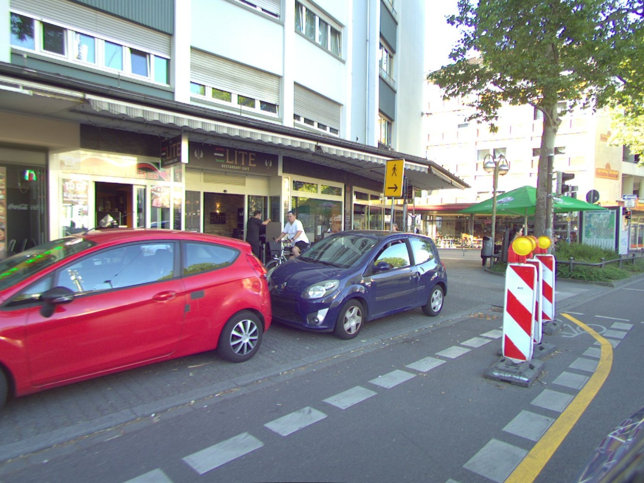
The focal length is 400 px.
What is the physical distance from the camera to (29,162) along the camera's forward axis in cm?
829

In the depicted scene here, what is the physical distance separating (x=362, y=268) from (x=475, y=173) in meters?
32.1

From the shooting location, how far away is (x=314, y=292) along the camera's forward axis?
5.56m

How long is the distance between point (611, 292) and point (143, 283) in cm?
1093

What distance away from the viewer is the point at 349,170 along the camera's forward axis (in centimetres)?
1530

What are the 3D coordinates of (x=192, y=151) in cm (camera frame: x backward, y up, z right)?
(-1000, 220, -332)

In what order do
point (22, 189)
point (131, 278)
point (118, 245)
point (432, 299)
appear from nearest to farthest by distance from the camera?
1. point (118, 245)
2. point (131, 278)
3. point (432, 299)
4. point (22, 189)

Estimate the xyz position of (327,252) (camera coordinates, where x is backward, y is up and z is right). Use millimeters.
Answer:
(-6437, -171, 86)

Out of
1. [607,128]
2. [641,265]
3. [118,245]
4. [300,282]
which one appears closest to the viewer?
[118,245]

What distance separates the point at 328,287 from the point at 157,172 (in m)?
6.15

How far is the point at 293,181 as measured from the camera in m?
13.1

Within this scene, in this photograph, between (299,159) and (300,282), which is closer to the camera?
(300,282)

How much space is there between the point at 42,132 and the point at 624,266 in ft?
53.3

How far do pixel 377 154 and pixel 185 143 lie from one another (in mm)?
5738

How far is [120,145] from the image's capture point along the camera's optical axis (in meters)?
8.80

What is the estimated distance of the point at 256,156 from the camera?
449 inches

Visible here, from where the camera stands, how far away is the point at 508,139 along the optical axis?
33.6 m

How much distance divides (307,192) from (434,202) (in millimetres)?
23494

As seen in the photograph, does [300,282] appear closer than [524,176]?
Yes

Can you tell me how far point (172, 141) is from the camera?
8746 millimetres

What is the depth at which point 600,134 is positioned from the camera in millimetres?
31177

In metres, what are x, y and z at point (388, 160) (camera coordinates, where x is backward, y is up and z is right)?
(-10.17, 1.97, 1.66)

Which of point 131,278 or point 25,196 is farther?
point 25,196
